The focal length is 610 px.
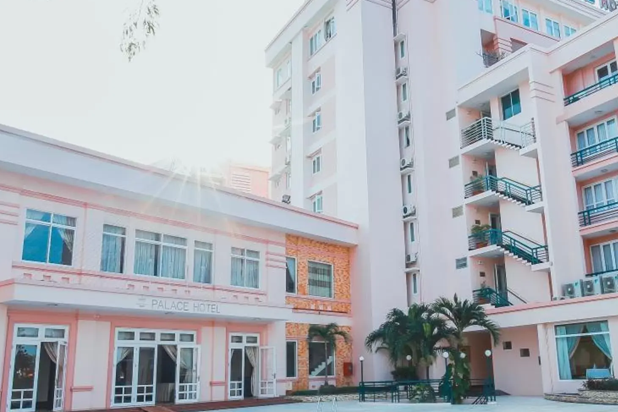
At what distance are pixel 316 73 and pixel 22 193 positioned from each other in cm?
1785

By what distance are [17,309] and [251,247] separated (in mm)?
8583

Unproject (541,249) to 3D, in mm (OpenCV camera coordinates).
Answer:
(8617, 1623, 22136)

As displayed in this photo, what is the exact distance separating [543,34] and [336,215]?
13.9 metres

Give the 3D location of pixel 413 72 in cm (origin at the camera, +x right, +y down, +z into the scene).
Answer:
(483, -604, 2775)

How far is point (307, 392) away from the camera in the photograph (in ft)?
74.3

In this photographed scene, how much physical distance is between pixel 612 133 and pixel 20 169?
19.8m

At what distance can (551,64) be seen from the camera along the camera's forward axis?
77.0ft

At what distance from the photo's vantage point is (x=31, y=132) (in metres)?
17.9

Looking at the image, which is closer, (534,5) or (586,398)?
(586,398)

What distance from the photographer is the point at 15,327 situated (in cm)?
1693

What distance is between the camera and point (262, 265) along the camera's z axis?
23.5m

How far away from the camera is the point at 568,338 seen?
1971 centimetres

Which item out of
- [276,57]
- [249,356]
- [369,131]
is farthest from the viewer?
[276,57]

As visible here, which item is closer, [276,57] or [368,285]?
[368,285]

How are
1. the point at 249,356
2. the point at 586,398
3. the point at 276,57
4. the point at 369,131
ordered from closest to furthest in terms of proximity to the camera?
the point at 586,398 → the point at 249,356 → the point at 369,131 → the point at 276,57

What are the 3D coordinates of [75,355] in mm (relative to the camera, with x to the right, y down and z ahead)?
(-6605, 4285, 18003)

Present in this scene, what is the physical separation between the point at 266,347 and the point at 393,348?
15.4 ft

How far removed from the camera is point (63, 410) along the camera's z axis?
17.3 meters

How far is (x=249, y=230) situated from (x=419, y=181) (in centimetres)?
803

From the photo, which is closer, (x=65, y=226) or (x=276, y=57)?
(x=65, y=226)

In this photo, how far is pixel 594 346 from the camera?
62.6ft

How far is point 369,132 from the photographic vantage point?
26863mm
